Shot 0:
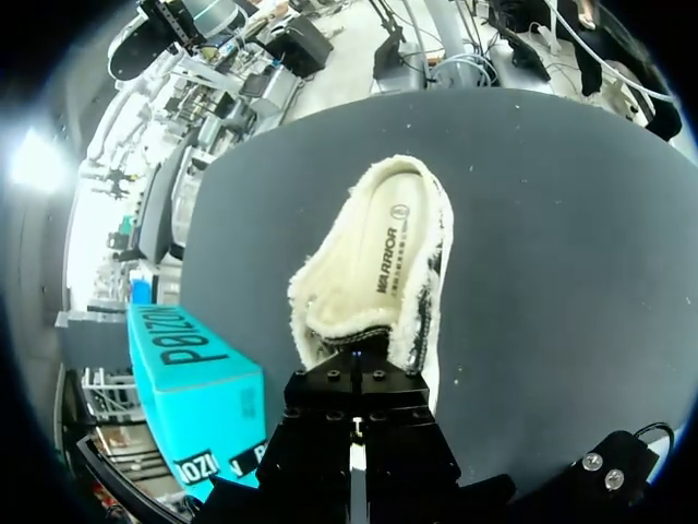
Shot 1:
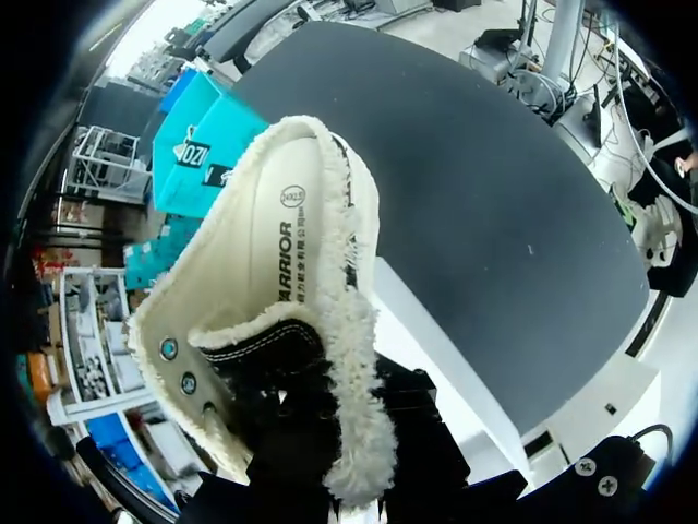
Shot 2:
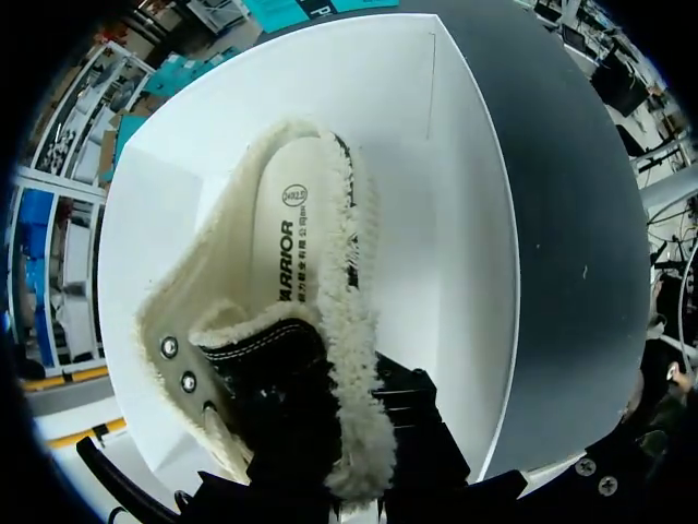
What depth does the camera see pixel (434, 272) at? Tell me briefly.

Measured from the camera, pixel (434, 272) is 18.9 cm away.

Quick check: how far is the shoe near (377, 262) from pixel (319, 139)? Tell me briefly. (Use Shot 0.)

The distance separating the shoe near (377, 262) and pixel (319, 139) is roughly 21.6 cm.

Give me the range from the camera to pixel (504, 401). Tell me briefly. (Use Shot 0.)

Looking through the camera, pixel (504, 401) is about 13.8 cm away.

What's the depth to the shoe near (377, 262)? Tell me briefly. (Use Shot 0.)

The z-distance from the camera to the shoe near (377, 262) is 15.4 cm.

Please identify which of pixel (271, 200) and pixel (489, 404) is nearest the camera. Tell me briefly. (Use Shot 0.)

Looking at pixel (271, 200) and pixel (489, 404), what sits nearer the lens is pixel (489, 404).

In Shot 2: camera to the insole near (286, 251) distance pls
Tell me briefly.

The z-distance from the camera to the insole near (286, 251) is 8.7 cm.

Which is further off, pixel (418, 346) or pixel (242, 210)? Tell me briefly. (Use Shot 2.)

Of pixel (418, 346) and pixel (242, 210), the more remote from the camera is pixel (418, 346).

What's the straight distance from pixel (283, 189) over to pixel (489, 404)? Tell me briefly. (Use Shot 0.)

The direct distance between pixel (283, 189) and pixel (489, 404) works out to 34.0 cm.

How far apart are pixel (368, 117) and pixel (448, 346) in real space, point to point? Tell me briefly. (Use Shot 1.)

Between pixel (368, 117) and pixel (448, 346), the distance is 39.5 cm.

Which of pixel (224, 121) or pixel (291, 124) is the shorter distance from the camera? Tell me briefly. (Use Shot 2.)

Depth-wise, of pixel (224, 121) and pixel (291, 124), the nearer is pixel (291, 124).

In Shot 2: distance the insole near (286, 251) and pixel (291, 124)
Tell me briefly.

The vector from the insole near (286, 251) to pixel (291, 124) has a length of 5.0 cm.

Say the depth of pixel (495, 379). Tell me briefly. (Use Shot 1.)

Seen from the camera, pixel (495, 379) lies at a depth of 26.2 cm.

